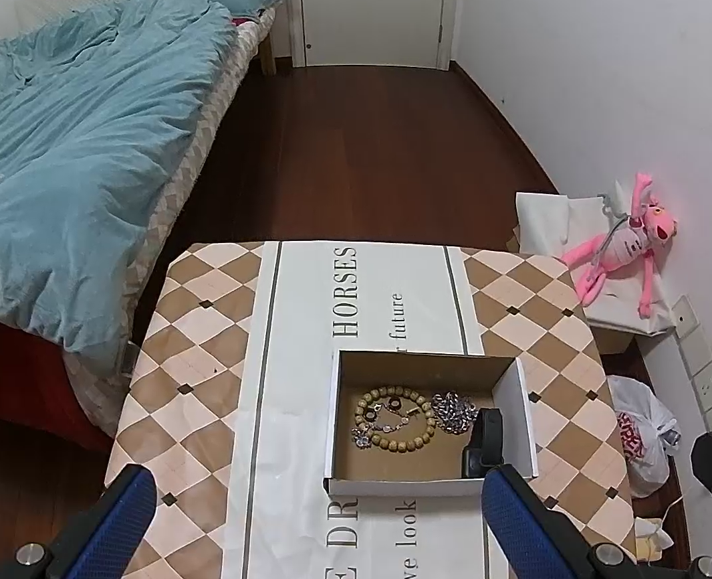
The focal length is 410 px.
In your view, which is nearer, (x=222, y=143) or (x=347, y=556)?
(x=347, y=556)

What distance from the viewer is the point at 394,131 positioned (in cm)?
168.4

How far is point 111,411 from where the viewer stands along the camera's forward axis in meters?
0.486

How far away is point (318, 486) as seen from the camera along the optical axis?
0.350 metres

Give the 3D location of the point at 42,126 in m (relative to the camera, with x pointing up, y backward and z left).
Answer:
(0.398, -0.663, 0.671)

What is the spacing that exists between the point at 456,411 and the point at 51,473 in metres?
0.935

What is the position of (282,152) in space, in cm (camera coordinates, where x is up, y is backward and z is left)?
(54.7, -154.3, 27.7)

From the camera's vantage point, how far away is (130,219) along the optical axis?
0.508 meters

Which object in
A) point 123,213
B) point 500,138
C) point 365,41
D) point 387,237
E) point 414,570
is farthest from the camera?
point 365,41

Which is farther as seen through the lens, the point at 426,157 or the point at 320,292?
the point at 426,157

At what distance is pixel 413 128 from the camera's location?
67.63 inches

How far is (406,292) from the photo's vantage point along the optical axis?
0.508m

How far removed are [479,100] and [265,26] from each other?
1.126m

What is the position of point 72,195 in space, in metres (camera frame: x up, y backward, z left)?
(0.131, -0.416, 0.346)

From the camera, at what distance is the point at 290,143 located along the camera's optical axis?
1.587m

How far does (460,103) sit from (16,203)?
2.046 metres

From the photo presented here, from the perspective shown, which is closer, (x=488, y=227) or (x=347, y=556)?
(x=347, y=556)

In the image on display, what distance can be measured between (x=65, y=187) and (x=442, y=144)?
1.496 meters

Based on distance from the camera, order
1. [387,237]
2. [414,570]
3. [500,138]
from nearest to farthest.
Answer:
[414,570] → [387,237] → [500,138]

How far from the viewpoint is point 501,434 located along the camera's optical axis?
1.106 ft

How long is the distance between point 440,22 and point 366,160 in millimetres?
1290

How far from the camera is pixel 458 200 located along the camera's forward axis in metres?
1.386

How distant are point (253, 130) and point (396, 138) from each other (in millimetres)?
606
